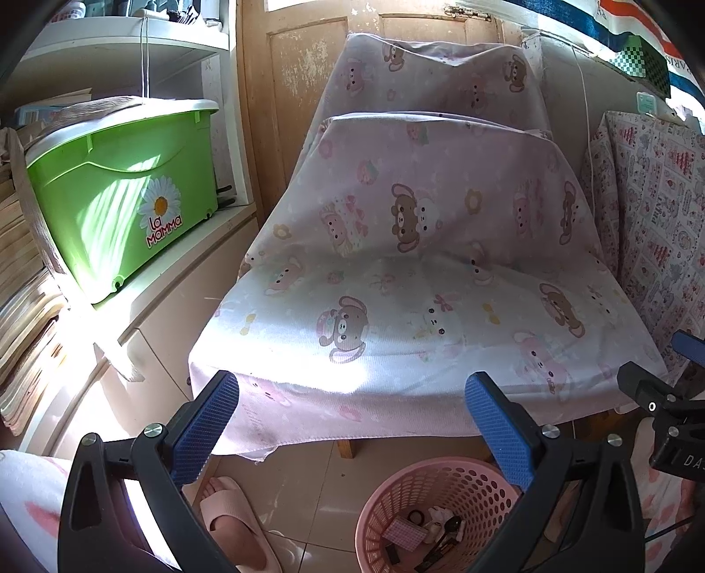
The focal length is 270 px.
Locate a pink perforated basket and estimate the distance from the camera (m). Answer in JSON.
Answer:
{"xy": [445, 494], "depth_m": 0.380}

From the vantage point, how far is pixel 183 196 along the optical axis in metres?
0.439

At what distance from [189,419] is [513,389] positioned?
229mm

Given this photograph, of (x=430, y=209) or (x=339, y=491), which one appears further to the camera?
(x=339, y=491)

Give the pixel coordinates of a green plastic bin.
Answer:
[119, 194]

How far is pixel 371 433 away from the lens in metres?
0.222

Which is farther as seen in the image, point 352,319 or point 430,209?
point 430,209

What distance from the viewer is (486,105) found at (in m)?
0.387

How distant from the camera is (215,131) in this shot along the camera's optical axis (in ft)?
1.756

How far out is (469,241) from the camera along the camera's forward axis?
34.5 centimetres

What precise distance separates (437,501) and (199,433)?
1.778ft

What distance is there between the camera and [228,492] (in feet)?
1.359

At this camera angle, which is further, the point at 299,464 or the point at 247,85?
the point at 247,85

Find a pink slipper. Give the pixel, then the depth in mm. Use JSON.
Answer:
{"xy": [218, 503], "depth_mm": 375}

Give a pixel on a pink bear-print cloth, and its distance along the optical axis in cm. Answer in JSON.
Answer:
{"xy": [419, 273], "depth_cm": 34.2}

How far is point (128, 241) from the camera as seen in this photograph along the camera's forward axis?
0.323 m

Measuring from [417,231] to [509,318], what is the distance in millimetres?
162

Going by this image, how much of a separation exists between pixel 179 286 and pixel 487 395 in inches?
18.70

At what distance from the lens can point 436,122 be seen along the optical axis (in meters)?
0.272

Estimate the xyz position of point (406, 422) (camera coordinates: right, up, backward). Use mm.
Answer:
(46, -107, -205)

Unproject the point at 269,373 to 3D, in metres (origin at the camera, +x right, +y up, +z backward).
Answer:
(-0.073, -0.071, -0.226)
